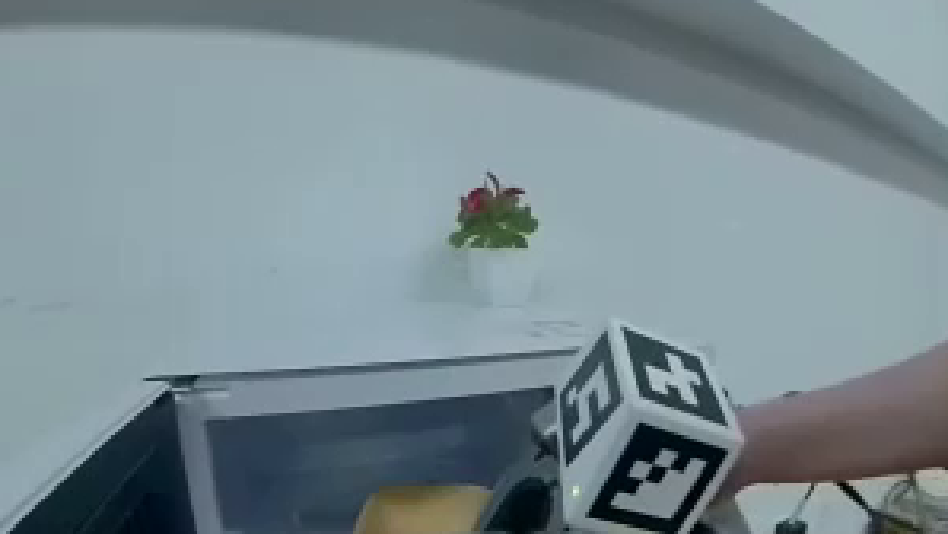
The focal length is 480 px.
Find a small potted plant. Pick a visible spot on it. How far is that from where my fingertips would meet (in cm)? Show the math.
Where the fingertips would meet: at (544, 512), depth ≈ 11.0 cm
Small potted plant: at (494, 224), depth ≈ 58.1 cm
Forward = object depth − fingertip depth = 58.1 − 11.0 = 47.1 cm
Right of the fingertips ≈ -2.9 cm
Down from the fingertips ≈ -13.7 cm
Straight-line distance = √(forward² + right² + down²) = √(47.1² + (-2.9)² + (-13.7)²) = 49.1 cm
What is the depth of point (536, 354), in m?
0.369
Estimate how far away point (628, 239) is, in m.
0.779
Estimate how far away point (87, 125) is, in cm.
45.2
